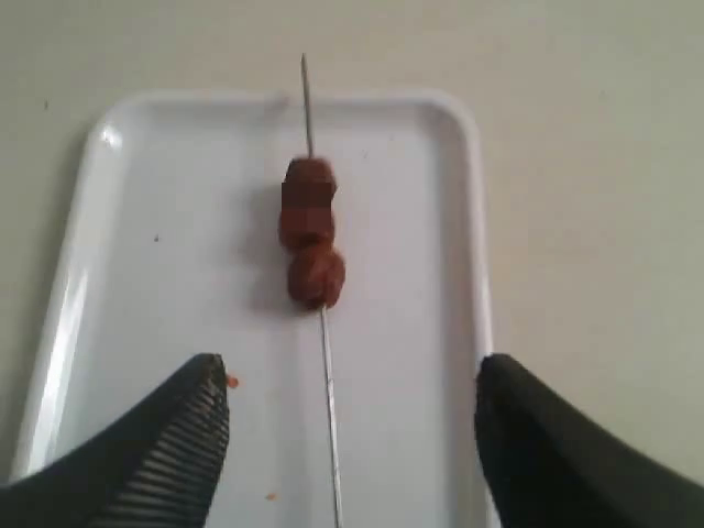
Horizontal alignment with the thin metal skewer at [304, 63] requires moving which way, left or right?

Left for the thin metal skewer at [304, 63].

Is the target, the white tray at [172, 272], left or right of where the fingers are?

I'd say left.

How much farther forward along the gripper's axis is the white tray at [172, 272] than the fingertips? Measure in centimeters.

Estimated 13.1 centimeters.

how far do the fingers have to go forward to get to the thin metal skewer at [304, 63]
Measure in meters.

About 0.203 meters, forward only.

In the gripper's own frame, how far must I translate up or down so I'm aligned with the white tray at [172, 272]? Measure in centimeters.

You'd move 2.7 centimeters down.

